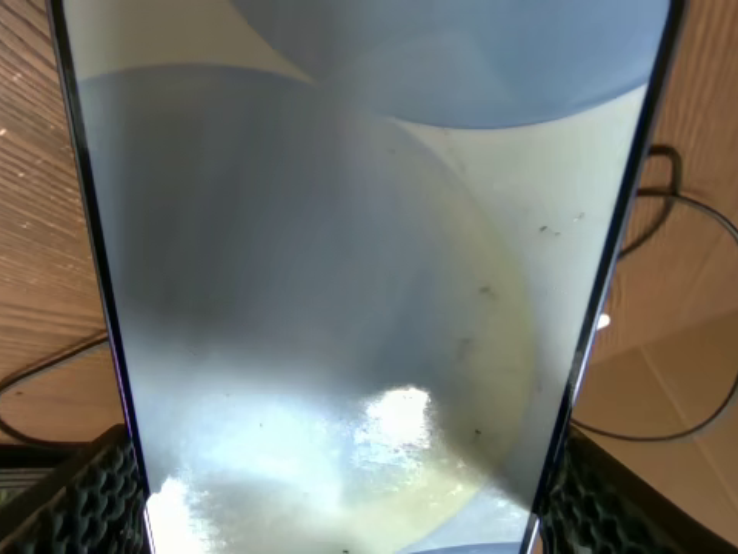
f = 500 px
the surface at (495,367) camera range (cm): 7.8
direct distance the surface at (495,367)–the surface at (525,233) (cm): 2.2
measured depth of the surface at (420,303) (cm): 7.3
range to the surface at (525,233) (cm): 6.9
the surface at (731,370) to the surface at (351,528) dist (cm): 90.1
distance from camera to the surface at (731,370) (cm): 80.1
